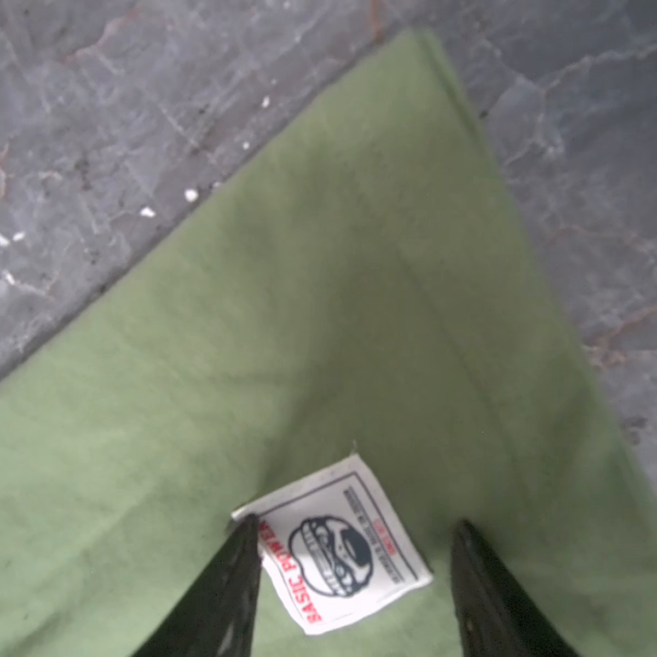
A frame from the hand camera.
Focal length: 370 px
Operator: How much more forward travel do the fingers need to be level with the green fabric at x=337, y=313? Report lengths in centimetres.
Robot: 2.4
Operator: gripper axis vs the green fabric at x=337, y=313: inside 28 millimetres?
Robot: No
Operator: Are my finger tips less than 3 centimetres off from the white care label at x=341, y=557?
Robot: Yes
